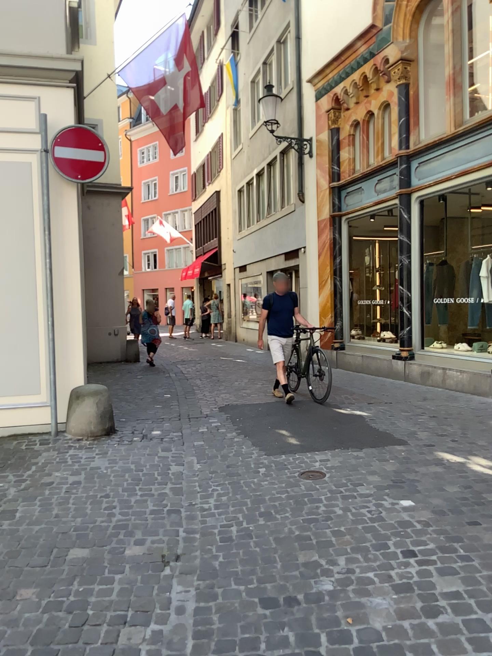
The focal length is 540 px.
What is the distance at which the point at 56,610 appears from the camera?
7.84ft

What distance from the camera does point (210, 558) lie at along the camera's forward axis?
2.84 meters

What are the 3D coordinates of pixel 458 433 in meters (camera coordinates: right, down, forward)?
(1.92, 0.97, 4.92)

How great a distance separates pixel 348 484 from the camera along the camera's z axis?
149 inches

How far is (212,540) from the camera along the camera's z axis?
3.04 m

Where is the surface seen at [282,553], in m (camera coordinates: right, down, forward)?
(0.18, 1.20, 2.85)

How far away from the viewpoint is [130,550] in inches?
116

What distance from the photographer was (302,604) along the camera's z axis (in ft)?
7.84

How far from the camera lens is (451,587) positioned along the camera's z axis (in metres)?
2.46

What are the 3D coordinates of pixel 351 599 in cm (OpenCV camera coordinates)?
(46, 121, 241)

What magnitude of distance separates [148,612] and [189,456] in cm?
219

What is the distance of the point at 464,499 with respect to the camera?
345 cm

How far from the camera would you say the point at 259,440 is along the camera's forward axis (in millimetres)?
4945

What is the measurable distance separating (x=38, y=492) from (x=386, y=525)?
2.34 metres
